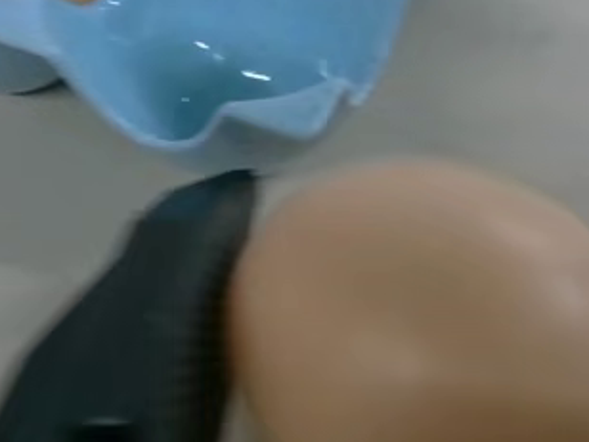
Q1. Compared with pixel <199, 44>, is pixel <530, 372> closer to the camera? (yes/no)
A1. Yes.

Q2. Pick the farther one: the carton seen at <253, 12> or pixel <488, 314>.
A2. The carton seen at <253, 12>.

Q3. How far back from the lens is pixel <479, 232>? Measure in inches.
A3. 2.9 inches.

